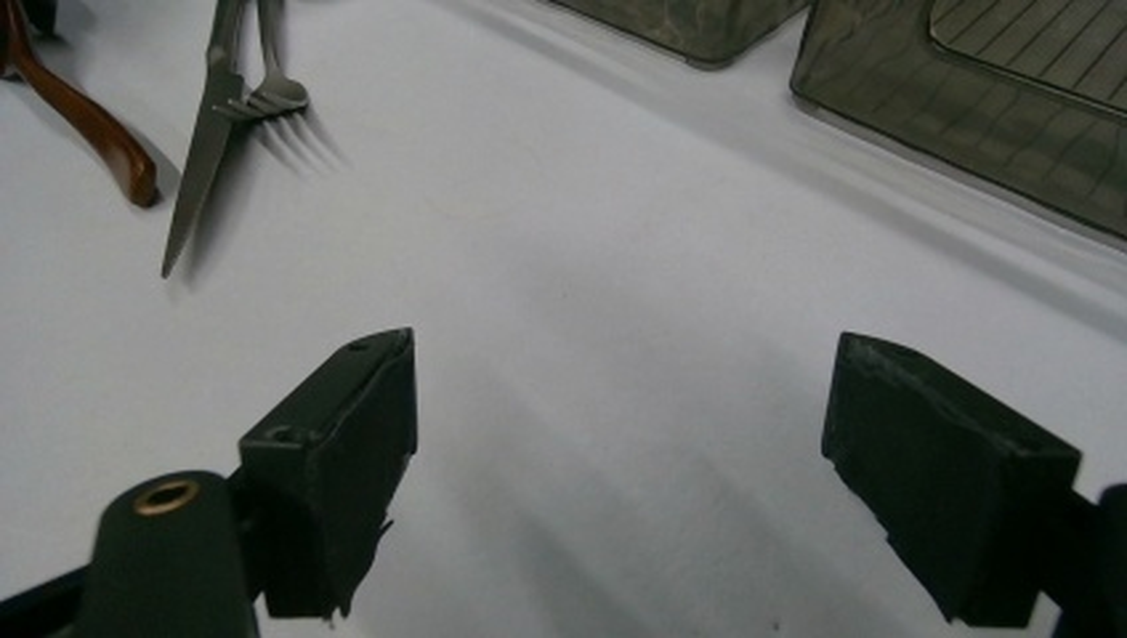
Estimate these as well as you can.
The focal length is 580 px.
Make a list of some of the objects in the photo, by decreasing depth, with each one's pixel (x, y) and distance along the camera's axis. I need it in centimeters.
1. metal fork: [277, 94], 21.9 cm
2. metal knife: [211, 139], 19.7 cm
3. brown wooden handle utensil: [128, 163], 19.6 cm
4. gray transparent plastic tray: [1027, 97], 14.5 cm

